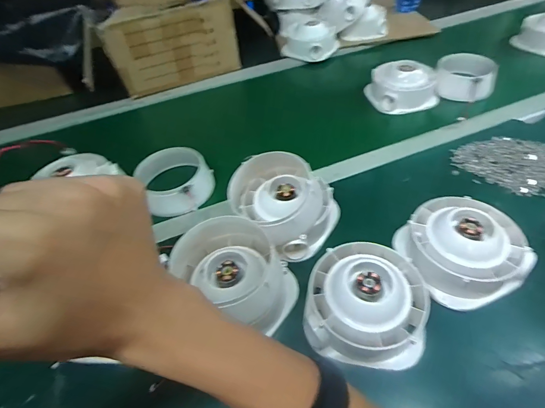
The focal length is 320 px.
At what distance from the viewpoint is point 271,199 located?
45.2 centimetres

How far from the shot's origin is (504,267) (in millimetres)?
363

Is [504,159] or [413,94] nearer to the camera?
[504,159]

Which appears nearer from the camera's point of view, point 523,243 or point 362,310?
point 362,310

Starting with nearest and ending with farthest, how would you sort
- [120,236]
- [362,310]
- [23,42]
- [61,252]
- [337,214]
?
[61,252], [120,236], [362,310], [337,214], [23,42]

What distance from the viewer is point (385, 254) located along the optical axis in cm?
39.4

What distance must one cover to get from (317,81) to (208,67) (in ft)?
1.040

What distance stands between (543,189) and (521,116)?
0.676 feet

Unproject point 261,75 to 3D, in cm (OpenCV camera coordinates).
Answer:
(-2.9, -33.3, 82.7)

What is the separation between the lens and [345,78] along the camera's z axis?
0.957m

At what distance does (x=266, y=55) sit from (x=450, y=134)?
0.533m

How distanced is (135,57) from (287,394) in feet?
2.413

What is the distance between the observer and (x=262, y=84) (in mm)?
851

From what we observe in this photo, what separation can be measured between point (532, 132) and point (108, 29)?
930mm

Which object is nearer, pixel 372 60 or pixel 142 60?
pixel 142 60

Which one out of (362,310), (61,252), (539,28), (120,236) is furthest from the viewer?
(539,28)

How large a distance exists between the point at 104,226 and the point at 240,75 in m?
0.767

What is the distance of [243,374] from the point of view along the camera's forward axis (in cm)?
20.0

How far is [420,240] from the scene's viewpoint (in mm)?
394

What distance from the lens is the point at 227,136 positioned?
2.831ft

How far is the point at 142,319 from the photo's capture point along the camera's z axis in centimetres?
16.3

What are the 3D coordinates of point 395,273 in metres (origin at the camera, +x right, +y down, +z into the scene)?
(0.140, 0.078, 0.355)

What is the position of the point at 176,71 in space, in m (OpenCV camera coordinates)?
(-0.234, -0.326, 0.789)
